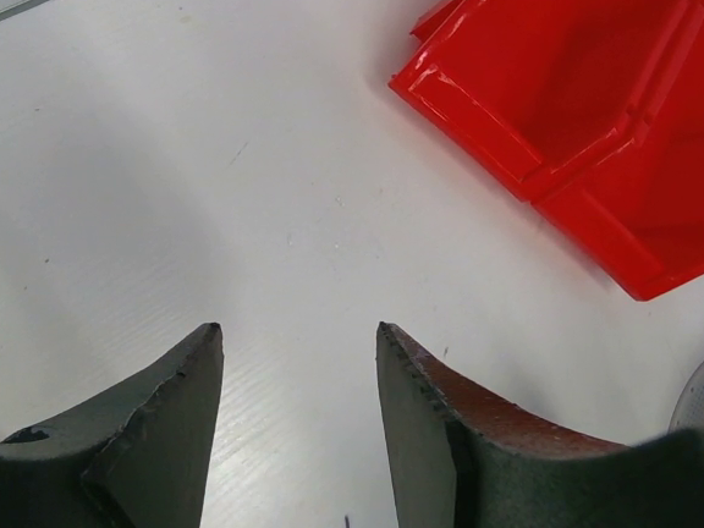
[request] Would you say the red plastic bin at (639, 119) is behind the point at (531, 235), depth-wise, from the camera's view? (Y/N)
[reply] N
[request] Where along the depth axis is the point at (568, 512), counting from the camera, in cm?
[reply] approx. 4.9 cm
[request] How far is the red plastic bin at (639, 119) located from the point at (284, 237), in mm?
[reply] approx. 215 mm
